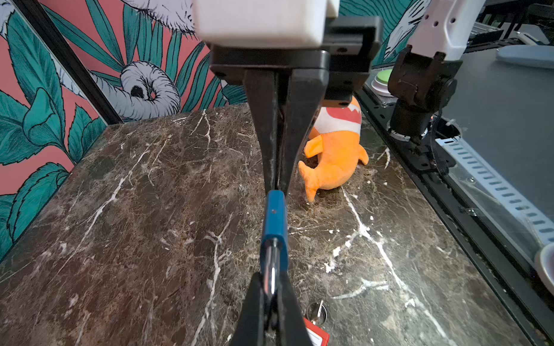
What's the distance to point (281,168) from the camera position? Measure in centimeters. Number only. 12.7
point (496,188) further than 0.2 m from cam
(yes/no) Yes
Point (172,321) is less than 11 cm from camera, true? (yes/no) No
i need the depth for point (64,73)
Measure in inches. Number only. 20.0
